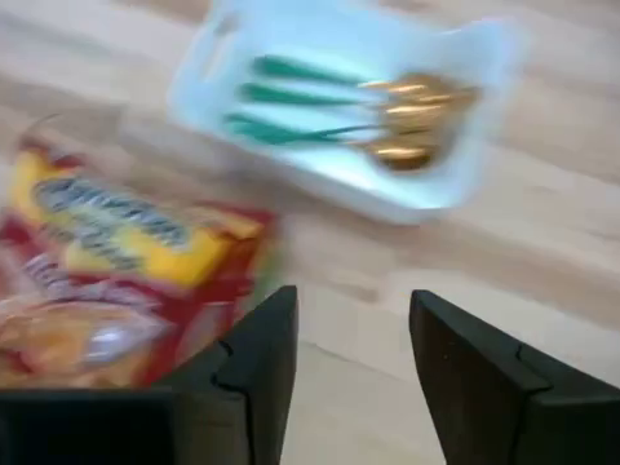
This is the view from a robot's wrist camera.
### What depth would a depth sensor at the camera report for the top ramen pack at (97, 278)? (in cm) Format: JSON
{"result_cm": 20.4}

### Along the optical axis, what's the offset from the point at (237, 415) to the point at (377, 198)? (in cm) Format: JSON
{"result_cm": 27.7}

### Let me know the depth of the point at (323, 23). (in cm) Format: JSON
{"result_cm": 32.9}

### what is the distance from camera to the point at (306, 162) minus the distance to the point at (464, 395)
(in cm) Format: JSON
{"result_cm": 26.7}

